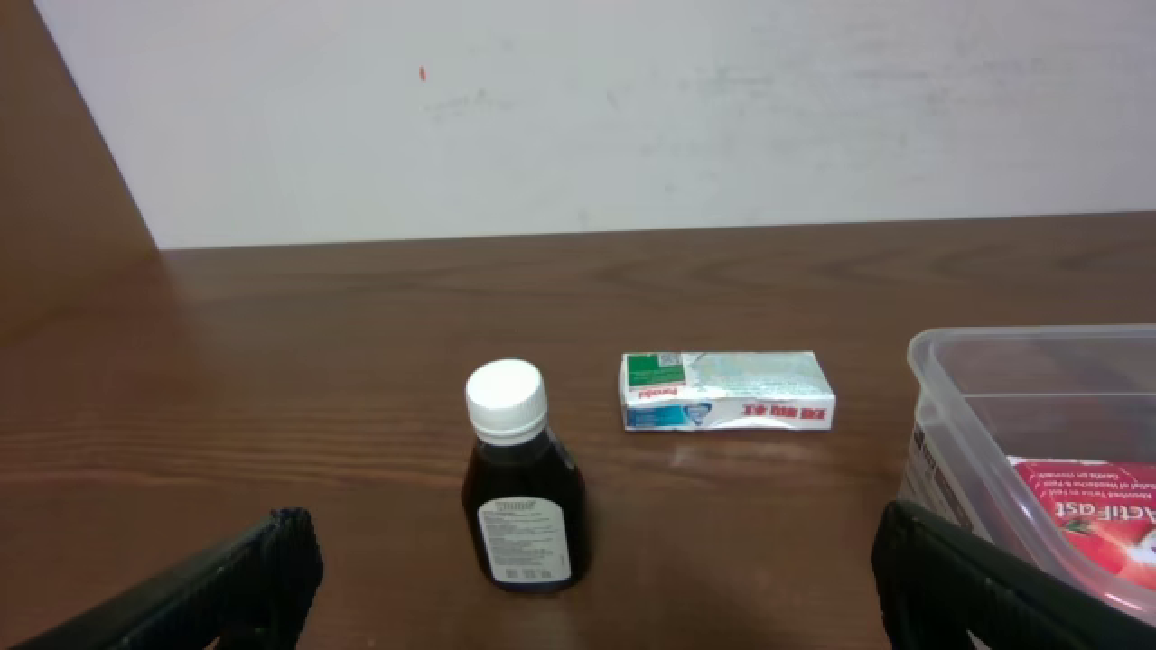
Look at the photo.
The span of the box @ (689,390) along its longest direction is 12 centimeters.
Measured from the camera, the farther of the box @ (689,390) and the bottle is the box.
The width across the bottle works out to 5 centimeters.
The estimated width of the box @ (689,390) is 5 centimeters.
